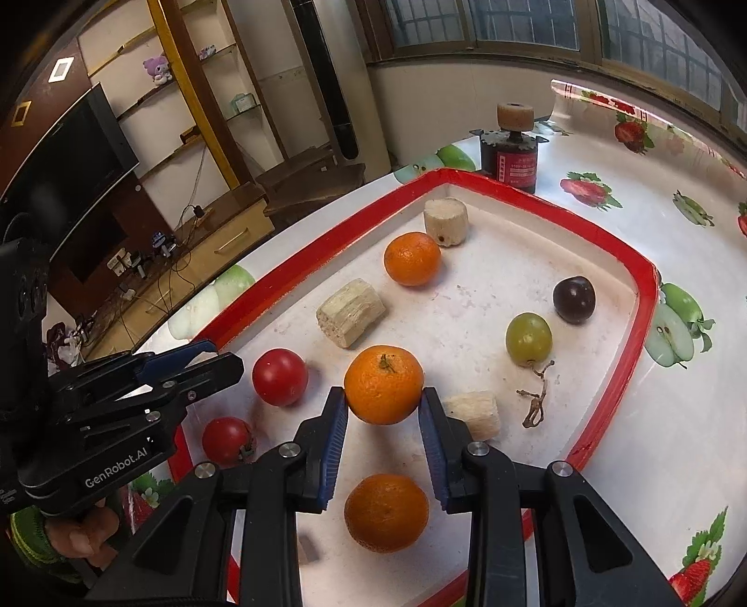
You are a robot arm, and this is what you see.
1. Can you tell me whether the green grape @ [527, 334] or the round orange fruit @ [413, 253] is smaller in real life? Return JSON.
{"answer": "green grape"}
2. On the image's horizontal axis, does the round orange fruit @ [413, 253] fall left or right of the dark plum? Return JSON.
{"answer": "left"}
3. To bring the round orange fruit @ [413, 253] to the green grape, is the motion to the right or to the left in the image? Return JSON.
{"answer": "right"}
